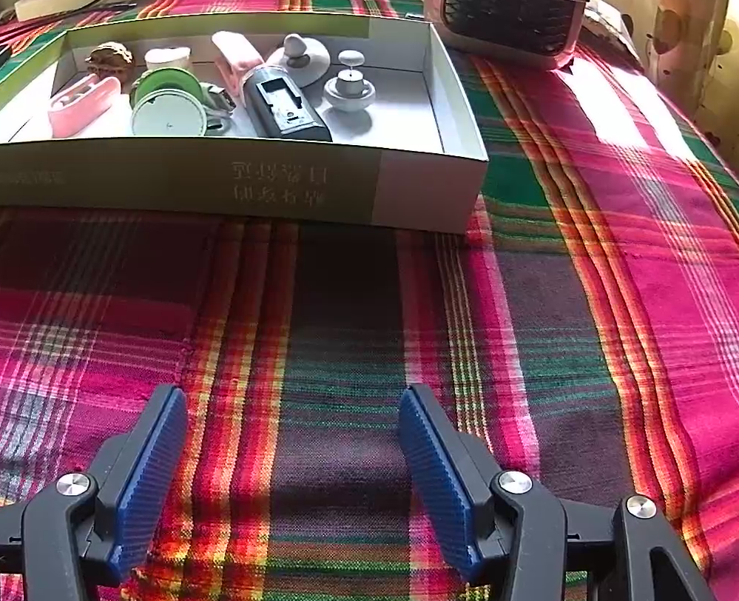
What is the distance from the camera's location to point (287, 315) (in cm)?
14.4

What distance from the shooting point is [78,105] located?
18.5 centimetres

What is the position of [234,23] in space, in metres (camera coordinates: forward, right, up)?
(0.226, -0.075, 0.166)

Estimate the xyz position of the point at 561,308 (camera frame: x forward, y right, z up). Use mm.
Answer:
(161, 72, -3)

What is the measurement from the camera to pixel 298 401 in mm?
127

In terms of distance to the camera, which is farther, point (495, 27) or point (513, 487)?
point (495, 27)

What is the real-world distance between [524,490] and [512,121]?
0.218 metres

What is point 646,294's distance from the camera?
0.559 ft

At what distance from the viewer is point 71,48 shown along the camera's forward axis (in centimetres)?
22.2

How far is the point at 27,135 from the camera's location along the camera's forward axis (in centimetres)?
18.9

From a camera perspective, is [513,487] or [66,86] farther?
[66,86]

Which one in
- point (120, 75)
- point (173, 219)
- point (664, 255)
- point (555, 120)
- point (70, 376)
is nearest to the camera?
point (70, 376)

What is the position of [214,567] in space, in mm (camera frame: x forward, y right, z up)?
(95, -36, -68)

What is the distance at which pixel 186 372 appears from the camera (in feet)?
0.417

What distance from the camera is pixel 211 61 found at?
0.244 metres

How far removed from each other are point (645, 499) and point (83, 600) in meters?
0.098

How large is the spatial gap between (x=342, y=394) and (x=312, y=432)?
15mm

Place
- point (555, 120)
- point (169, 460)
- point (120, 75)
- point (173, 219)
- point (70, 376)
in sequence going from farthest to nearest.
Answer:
point (555, 120) → point (120, 75) → point (173, 219) → point (70, 376) → point (169, 460)

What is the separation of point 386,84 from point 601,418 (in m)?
0.206

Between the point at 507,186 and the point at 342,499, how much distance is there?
6.04 inches

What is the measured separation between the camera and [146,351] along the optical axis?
0.129 meters

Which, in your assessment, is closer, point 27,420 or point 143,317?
point 27,420

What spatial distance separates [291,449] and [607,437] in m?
0.100
